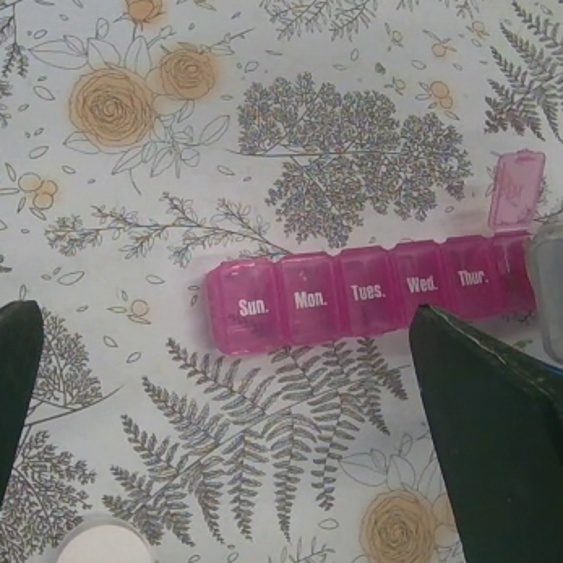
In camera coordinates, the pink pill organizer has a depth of twenty-seven centimetres.
